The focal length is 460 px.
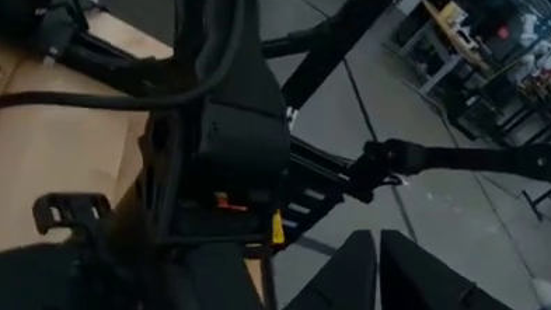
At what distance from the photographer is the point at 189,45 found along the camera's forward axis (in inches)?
11.02

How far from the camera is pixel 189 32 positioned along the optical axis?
0.283 meters

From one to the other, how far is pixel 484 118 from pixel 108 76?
16.869ft

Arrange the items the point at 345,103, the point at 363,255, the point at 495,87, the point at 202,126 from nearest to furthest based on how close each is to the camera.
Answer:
1. the point at 363,255
2. the point at 202,126
3. the point at 345,103
4. the point at 495,87

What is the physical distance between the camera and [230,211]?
27.5 centimetres

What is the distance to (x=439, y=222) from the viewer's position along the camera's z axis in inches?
124.19

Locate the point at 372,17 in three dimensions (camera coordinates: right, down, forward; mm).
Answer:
(136, -192, 628)

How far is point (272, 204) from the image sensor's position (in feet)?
0.934

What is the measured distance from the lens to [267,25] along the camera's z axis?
3.547 m

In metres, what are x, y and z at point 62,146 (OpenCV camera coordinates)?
(-0.238, -0.009, 0.550)

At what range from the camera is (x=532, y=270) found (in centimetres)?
363.8

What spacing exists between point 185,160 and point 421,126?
4521 millimetres

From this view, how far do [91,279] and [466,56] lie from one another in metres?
5.208

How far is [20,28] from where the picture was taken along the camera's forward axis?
0.606 meters

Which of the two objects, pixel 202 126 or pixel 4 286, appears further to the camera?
pixel 4 286

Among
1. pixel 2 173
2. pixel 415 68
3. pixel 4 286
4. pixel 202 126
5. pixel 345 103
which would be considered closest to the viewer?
pixel 202 126

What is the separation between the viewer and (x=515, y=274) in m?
3.370

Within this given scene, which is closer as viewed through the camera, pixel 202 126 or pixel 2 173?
pixel 202 126

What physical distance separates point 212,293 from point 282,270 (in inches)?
67.07

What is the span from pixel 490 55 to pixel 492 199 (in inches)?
66.26

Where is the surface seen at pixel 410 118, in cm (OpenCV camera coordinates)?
(134.8, -36.6, 442.8)

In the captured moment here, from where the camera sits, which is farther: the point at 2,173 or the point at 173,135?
the point at 2,173

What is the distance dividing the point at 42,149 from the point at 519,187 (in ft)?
17.781
